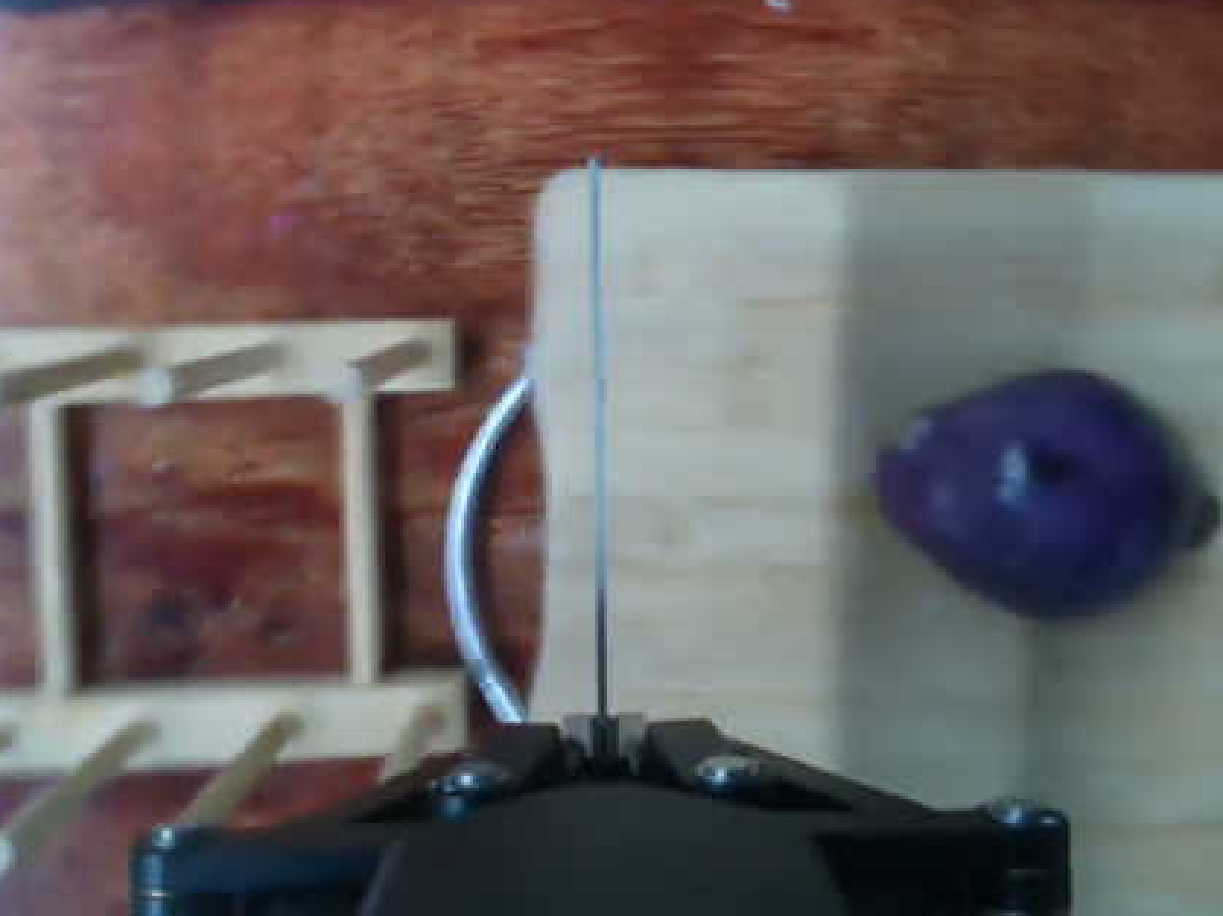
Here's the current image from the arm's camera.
Input: What width must the gripper clear to close on the small dark purple onion?
Output: 3 inches
